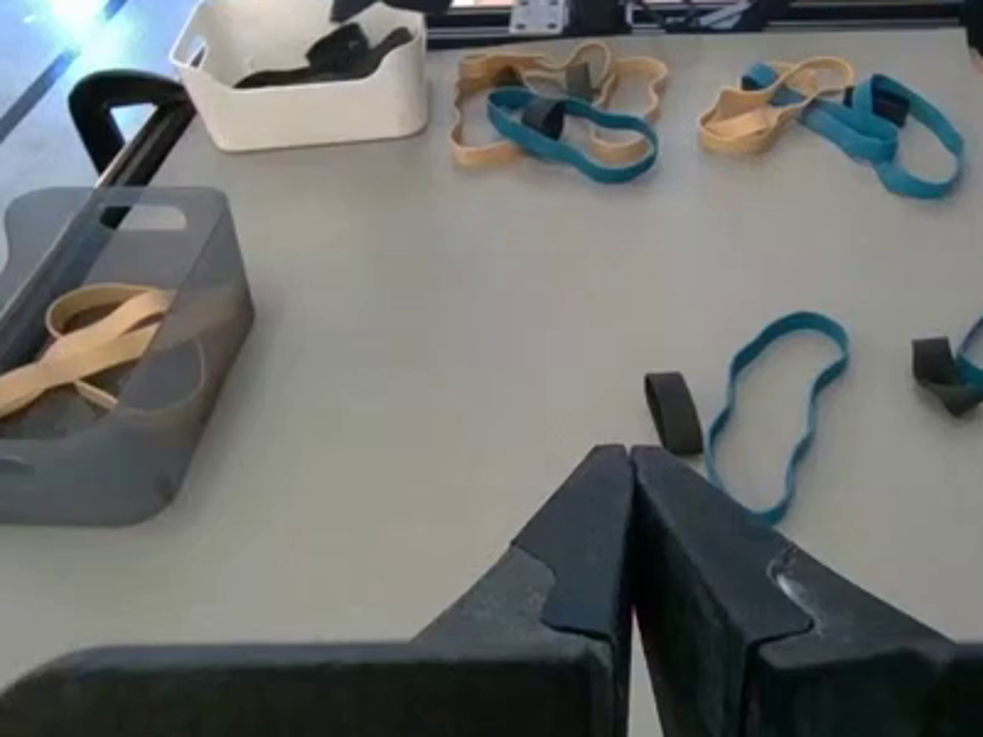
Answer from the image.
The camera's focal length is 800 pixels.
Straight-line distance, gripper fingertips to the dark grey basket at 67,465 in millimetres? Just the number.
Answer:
347
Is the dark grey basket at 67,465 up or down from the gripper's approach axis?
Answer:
down
